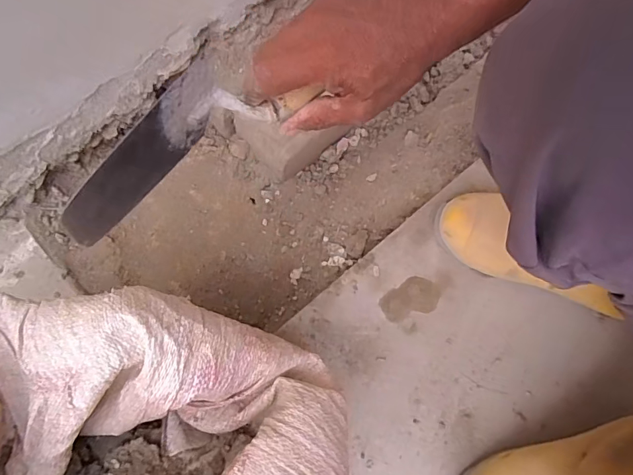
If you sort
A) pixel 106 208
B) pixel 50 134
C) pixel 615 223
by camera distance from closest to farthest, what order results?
pixel 615 223, pixel 106 208, pixel 50 134

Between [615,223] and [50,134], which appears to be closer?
[615,223]

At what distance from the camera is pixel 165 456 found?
364mm

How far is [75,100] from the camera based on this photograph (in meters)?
0.47

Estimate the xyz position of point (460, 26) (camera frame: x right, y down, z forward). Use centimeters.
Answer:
(9.8, -14.4, 29.3)

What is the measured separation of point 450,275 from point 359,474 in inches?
10.04

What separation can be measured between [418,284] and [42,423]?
0.40 meters

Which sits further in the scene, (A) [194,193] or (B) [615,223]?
(A) [194,193]

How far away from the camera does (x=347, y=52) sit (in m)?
0.29

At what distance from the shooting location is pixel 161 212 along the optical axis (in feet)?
1.92

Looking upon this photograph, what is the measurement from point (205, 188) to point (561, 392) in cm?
51.6

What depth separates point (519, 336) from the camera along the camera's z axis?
52.3 centimetres

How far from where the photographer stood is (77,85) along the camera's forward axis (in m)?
0.46

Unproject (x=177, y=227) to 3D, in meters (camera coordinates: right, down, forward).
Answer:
(-0.188, -0.013, 0.584)

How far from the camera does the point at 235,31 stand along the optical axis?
0.55 meters

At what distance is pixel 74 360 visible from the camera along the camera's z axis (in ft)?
0.93

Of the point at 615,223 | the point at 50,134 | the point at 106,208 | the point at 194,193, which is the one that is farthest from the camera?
the point at 194,193

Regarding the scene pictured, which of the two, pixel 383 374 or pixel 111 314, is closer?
pixel 111 314

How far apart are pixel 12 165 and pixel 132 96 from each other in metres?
0.15

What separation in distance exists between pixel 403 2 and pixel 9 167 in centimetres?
45.3

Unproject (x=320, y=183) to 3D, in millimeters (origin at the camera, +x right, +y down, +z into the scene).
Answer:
(6, -78, 625)

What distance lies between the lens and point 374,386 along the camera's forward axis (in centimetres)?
50.8

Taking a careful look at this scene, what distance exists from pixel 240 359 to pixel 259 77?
208 mm
